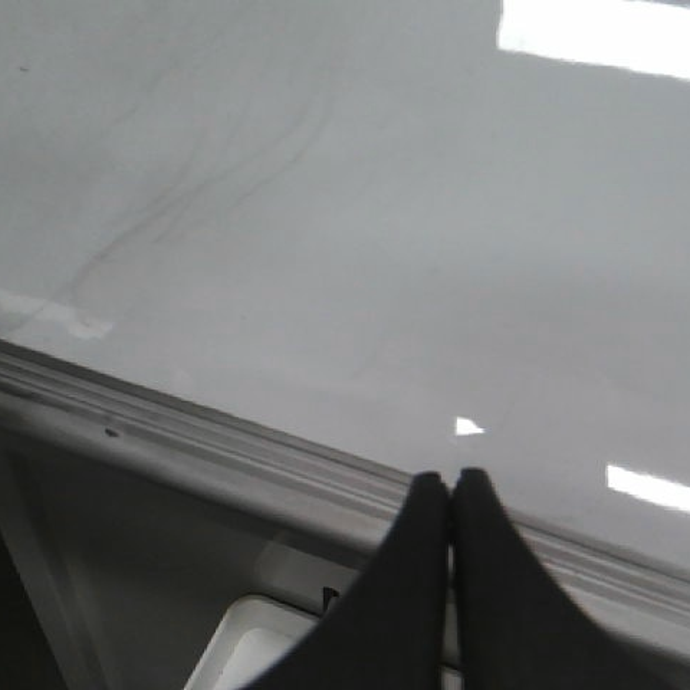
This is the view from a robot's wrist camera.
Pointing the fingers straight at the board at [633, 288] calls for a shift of 4.3cm right and 2.1cm up.
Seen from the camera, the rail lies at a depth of 16.9cm.
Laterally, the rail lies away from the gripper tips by 6.9cm left.
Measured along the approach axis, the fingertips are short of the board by 6.1cm.
